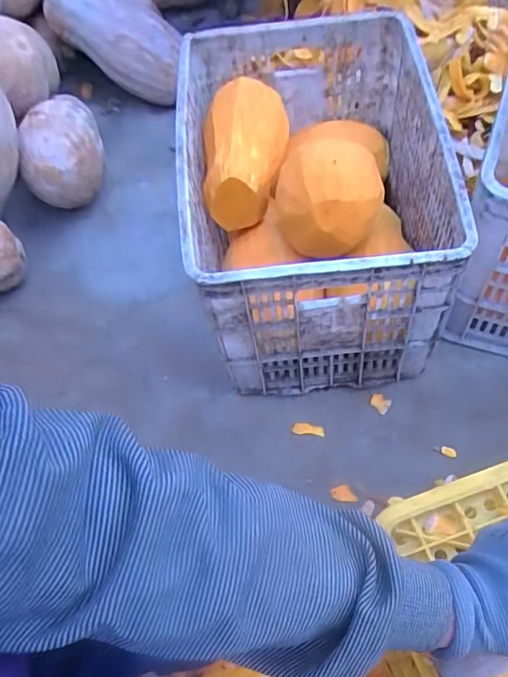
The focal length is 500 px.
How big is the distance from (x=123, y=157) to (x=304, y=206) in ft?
2.205

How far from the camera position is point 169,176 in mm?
1168

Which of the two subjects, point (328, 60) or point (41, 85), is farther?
point (41, 85)

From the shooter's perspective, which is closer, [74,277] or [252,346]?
[252,346]

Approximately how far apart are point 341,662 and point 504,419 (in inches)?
24.66

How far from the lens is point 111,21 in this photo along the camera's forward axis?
1.217 m

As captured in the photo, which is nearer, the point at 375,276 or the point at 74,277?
the point at 375,276

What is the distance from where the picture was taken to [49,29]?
4.414ft

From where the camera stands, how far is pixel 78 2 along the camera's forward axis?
1247 millimetres

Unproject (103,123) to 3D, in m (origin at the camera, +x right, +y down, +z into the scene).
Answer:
(-0.303, -0.408, 1.299)

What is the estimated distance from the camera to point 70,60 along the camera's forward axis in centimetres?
138.5

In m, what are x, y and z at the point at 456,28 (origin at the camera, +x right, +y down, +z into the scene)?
(0.392, -0.534, 1.120)

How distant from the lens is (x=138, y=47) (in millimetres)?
1197

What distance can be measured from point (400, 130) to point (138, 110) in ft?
2.093

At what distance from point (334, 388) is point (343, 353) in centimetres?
7.7

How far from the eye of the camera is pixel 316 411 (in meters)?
0.797

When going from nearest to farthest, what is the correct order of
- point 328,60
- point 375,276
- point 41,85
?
point 375,276
point 328,60
point 41,85

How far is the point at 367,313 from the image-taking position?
2.289 ft

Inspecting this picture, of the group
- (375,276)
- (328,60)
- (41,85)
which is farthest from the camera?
(41,85)

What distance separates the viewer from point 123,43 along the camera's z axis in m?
1.209

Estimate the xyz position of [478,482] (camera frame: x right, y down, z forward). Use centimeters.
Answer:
(20.5, 13.1, 41.9)

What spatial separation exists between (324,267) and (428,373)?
1.040 feet

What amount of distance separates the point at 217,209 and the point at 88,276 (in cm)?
31.8
